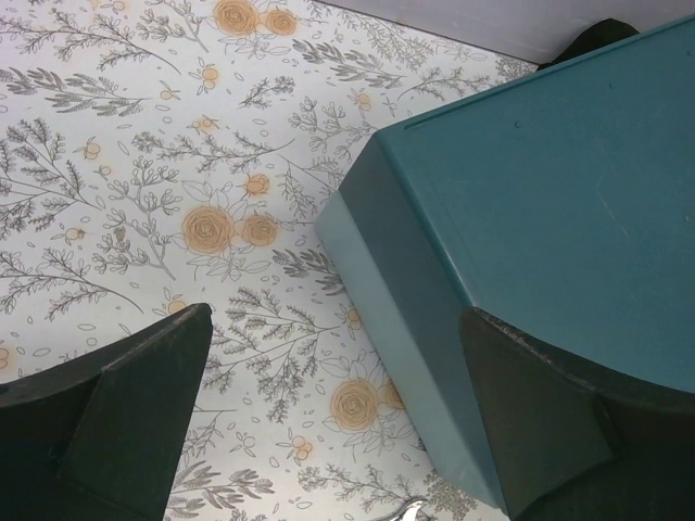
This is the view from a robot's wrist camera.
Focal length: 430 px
Judging by eye, the point at (632,325) is 22.5 cm from the camera.
The distance from the camera to the point at (482,466) is 25.6 cm.
Along the optical axis, the point at (315,72) is offset behind the point at (223,391) by 7.5 cm.
The distance from the camera to the point at (60,356) exceeds that to the point at (644,200) by 4.9 cm.
